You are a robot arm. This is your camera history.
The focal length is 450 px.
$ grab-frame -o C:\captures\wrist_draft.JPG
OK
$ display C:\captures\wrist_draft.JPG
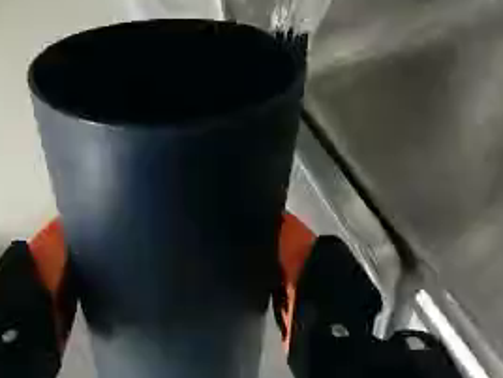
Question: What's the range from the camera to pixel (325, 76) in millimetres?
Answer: about 368mm

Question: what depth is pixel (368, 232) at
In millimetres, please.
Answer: about 287mm

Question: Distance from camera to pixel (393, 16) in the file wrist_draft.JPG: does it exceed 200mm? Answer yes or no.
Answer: yes

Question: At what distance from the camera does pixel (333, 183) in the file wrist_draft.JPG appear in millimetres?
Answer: about 310mm

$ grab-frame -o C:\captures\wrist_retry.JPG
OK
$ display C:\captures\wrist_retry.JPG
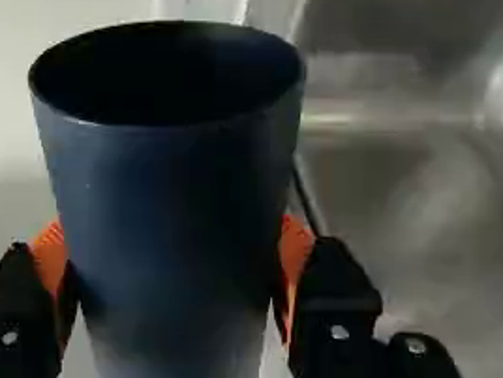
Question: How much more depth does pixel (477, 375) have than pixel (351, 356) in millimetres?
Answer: about 173mm

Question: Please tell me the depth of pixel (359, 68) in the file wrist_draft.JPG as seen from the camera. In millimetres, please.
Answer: about 369mm

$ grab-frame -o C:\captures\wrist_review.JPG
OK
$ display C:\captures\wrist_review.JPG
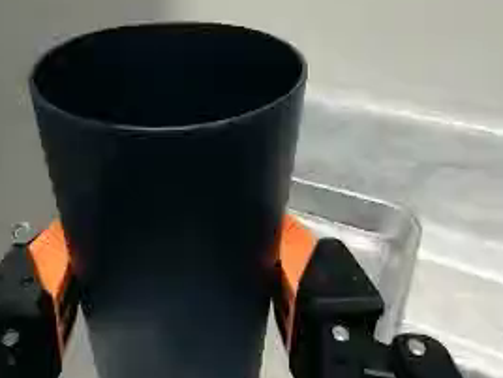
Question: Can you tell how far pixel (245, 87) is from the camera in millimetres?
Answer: about 145mm

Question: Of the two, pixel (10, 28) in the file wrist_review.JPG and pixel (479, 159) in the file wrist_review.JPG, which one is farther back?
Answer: pixel (479, 159) in the file wrist_review.JPG

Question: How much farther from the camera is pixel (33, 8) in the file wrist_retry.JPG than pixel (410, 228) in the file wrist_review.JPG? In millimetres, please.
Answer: 80mm

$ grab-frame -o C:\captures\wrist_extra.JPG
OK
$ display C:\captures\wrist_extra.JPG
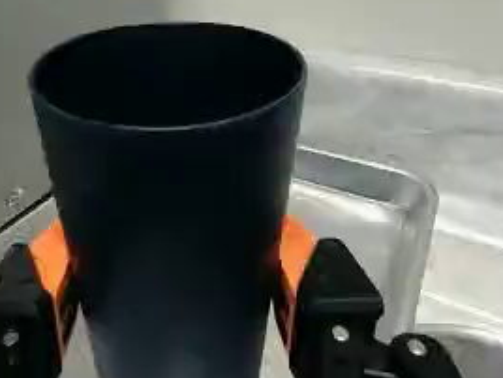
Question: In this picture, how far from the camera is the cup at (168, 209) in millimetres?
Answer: about 101mm

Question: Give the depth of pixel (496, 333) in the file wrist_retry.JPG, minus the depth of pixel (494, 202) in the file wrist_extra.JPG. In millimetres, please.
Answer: -61mm

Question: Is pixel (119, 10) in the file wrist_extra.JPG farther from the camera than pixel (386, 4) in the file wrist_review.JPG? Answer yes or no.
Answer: no

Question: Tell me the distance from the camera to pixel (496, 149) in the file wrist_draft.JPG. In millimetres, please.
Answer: about 318mm

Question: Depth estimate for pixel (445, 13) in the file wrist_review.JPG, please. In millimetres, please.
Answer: about 351mm

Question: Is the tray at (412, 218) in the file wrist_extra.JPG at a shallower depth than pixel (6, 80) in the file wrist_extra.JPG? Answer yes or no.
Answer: no

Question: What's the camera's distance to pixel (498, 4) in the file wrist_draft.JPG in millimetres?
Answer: about 365mm

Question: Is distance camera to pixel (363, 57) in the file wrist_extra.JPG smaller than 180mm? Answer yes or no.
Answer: no

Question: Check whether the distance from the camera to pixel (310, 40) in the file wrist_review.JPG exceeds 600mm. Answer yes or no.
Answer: no

